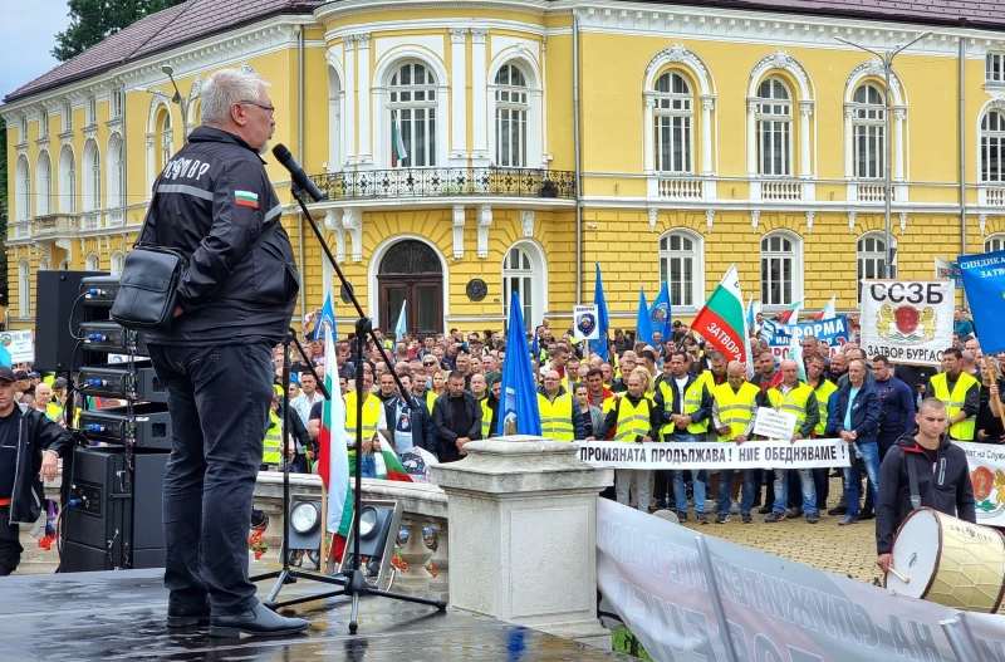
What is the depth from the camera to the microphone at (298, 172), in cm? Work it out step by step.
Opposite edges: (274, 146), (319, 201)
Physical span across the view ~ 29.5 cm
Apparent span = sqrt((319 - 274)**2 + (201 - 146)**2) = 71 px
Focal length ~ 1520 px
Distance = focal length * physical span / apparent span = 1520 * 29.5 / 71 = 631.5 cm
